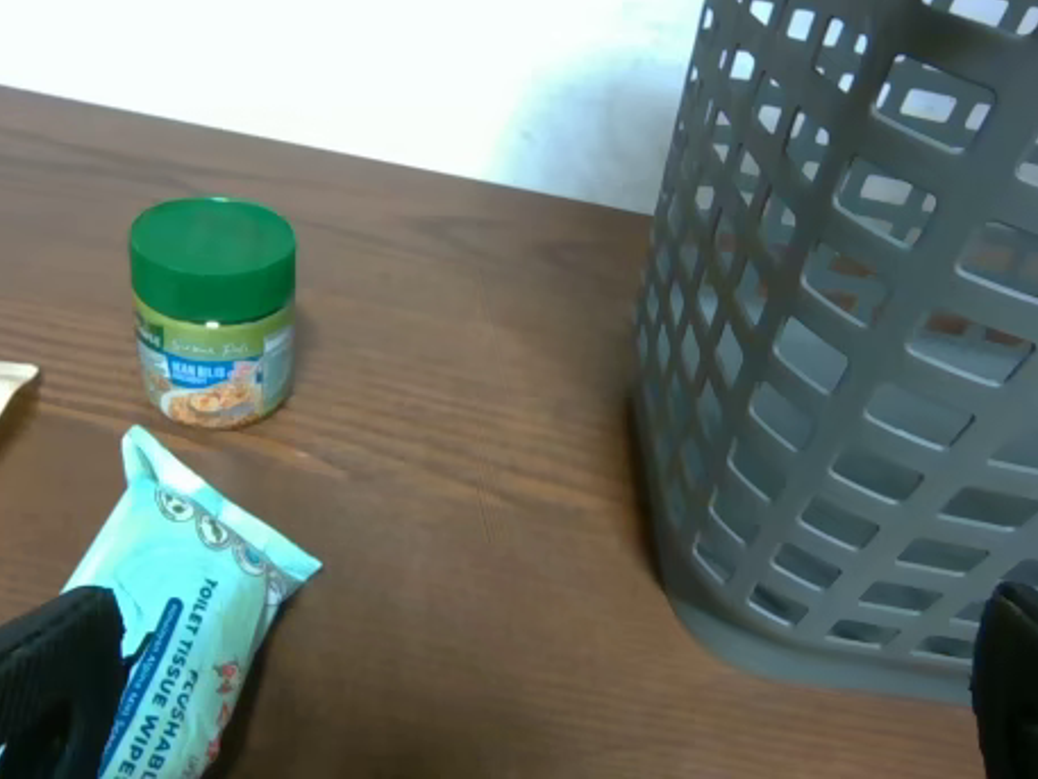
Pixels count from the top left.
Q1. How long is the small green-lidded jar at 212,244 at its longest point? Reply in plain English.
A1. My estimate is 0.099 metres.

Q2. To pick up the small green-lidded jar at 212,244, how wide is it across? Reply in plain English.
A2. About 0.061 metres.

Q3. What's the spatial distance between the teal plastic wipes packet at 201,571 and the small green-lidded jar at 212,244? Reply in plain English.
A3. Approximately 0.136 metres.

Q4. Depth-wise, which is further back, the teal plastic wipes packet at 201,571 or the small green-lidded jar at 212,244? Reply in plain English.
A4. the small green-lidded jar

